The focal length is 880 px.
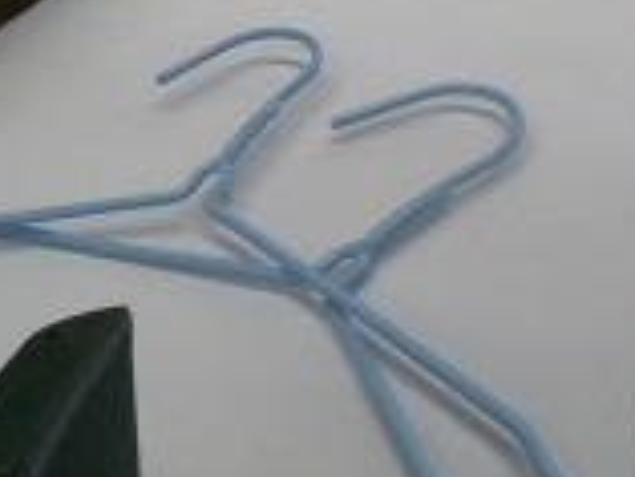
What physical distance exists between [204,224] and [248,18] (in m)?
0.134

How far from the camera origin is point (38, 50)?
15.71 inches

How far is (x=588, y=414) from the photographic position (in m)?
0.206

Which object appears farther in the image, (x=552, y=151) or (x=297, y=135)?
(x=297, y=135)

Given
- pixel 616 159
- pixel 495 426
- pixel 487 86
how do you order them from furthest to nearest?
pixel 487 86 → pixel 616 159 → pixel 495 426

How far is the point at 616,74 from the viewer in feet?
1.003

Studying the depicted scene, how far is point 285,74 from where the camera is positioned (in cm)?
34.6

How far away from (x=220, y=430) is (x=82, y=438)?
0.146m

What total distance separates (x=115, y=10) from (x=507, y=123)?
0.674 ft

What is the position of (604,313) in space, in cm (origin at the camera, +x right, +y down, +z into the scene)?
(7.5, 2.0, 22.9)

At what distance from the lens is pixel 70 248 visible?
28.8 centimetres

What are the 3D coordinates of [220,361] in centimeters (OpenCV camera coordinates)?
(-2.7, 3.4, 24.1)

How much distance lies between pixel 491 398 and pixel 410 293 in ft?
0.152

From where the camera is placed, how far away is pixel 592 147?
0.916ft

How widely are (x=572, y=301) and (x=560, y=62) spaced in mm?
116

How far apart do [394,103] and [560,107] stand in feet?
0.183

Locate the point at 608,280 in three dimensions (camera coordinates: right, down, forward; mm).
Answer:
(78, 12, 237)

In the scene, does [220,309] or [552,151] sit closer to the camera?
[220,309]

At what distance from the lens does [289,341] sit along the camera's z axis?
24.1 centimetres

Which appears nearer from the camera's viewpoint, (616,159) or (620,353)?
(620,353)

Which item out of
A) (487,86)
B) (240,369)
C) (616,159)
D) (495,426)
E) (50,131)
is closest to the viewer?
(495,426)

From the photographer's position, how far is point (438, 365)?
8.67 inches

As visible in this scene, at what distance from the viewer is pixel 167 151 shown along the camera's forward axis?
1.056 feet
